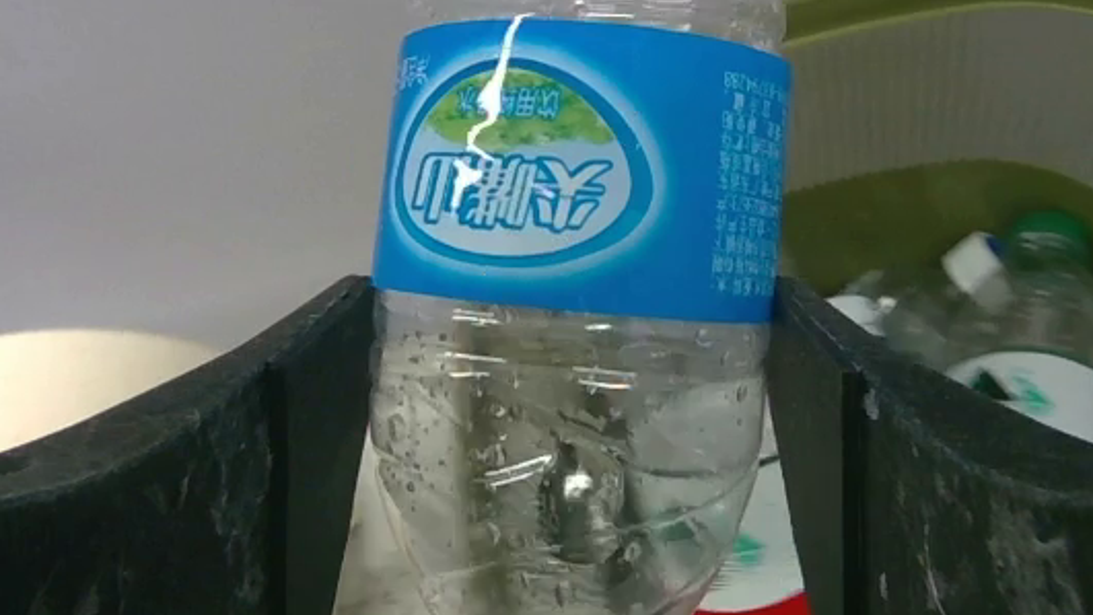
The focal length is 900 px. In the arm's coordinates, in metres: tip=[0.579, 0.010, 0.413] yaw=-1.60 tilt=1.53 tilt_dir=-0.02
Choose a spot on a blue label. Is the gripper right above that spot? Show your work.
Blue label: at (585, 134)
Where the gripper would land: (566, 292)
Offset right in the image: about 0.013 m
Offset up in the image: about 0.001 m
Image right, in the arm's axes = (cos(yaw), sin(yaw)) = (cos(-1.60), sin(-1.60)) = (-0.029, -1.000)
Image up, in the arm's axes = (-sin(yaw), cos(yaw)) = (1.000, -0.029)
Move = offset right * image right + offset up * image up = 0.013 * (-0.029, -1.000) + 0.001 * (1.000, -0.029) = (0.001, -0.013) m
New position = tip + move = (0.579, 0.010) + (0.001, -0.013) = (0.580, -0.003) m
Length of the move = sqrt(0.001^2 + (-0.013)^2) = 0.013 m
Lined up (within 0.02 m)? 0.013 < 0.02, so yes
